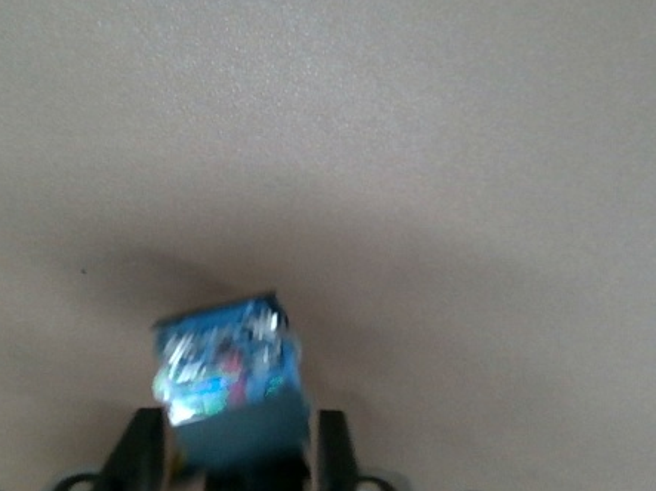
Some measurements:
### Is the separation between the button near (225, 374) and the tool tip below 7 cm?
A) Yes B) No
A

